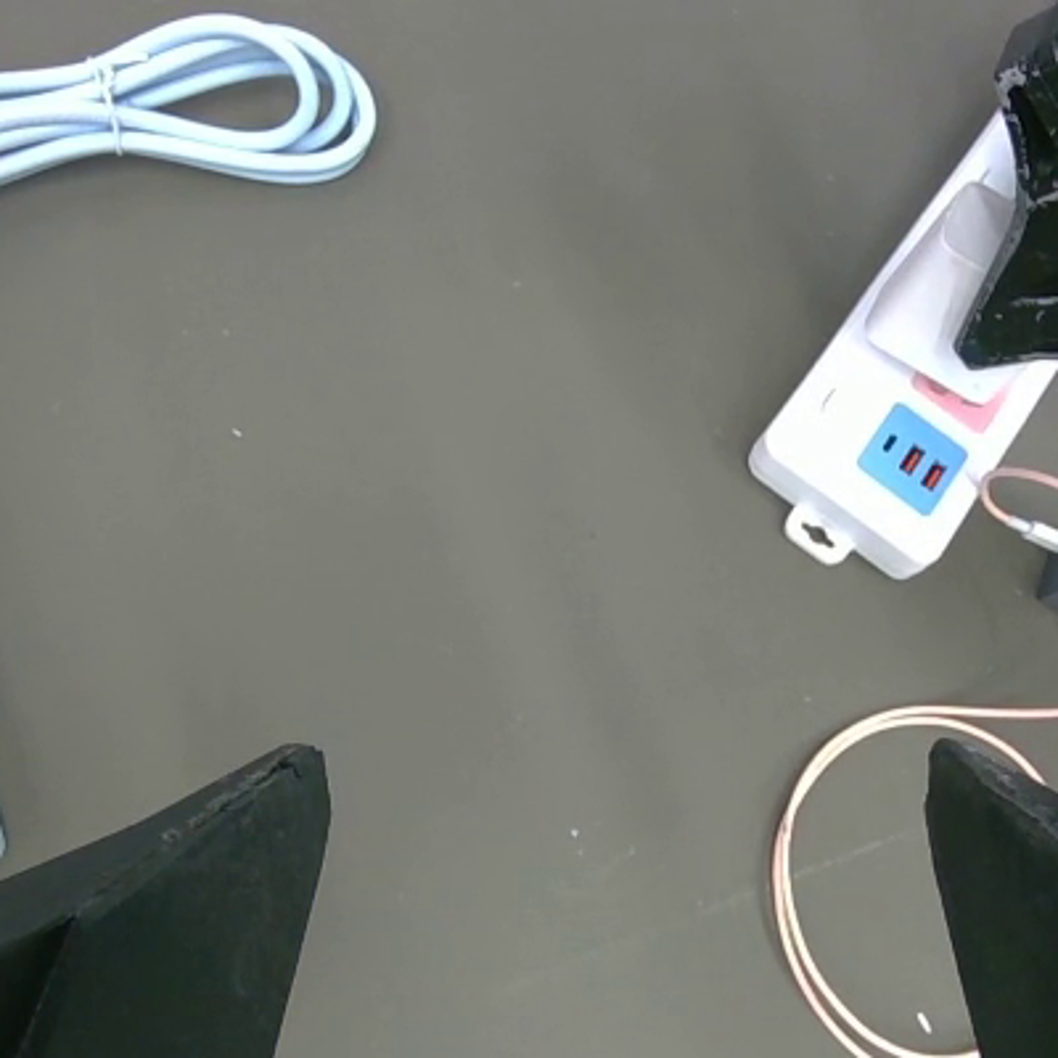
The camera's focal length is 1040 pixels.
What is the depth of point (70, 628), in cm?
35.2
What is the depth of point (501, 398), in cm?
39.5
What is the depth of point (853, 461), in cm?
38.3
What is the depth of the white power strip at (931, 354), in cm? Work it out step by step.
Actual span: about 7.8 cm
Edges: (861, 303), (1024, 421)
Span in the image = sqrt((1024 - 861)^2 + (421 - 303)^2) = 201 px
Distance = focal length * actual span / span in the image = 1040 * 7.8 / 201 = 40.4 cm
